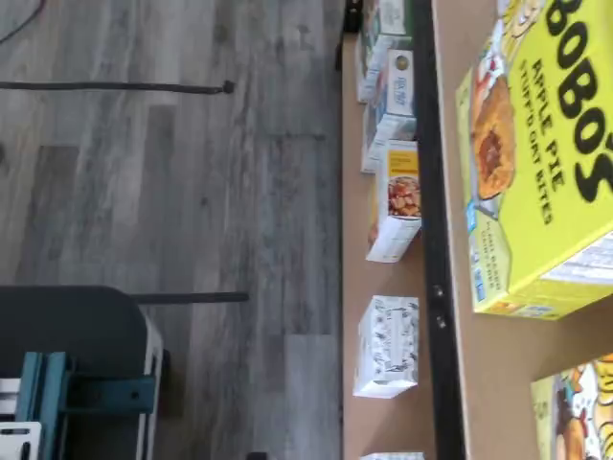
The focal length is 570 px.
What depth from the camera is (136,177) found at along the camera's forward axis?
1.159 meters

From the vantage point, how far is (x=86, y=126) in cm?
120.0

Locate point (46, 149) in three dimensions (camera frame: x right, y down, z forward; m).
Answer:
(-0.542, -0.184, 1.175)

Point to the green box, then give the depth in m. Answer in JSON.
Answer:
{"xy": [547, 163], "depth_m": 0.257}

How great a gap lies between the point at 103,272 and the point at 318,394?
455 mm

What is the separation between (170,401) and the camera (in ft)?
3.265

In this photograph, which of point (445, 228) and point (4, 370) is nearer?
point (445, 228)

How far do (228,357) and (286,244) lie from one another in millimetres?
240

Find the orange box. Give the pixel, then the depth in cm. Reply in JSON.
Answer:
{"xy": [575, 411], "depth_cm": 26.6}

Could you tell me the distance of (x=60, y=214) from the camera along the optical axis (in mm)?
1121

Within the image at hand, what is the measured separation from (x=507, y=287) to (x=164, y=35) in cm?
120.0

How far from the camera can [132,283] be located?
1.074 m

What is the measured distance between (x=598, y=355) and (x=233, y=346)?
781 millimetres

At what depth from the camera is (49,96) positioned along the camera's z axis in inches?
48.23

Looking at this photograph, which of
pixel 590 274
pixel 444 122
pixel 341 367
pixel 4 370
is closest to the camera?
pixel 590 274

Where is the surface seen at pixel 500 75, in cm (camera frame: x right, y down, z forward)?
(10.0, -8.9, 31.4)

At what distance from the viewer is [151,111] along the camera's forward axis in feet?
4.006

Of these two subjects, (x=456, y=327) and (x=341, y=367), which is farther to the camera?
(x=341, y=367)

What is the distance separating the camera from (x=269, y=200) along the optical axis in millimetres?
1151
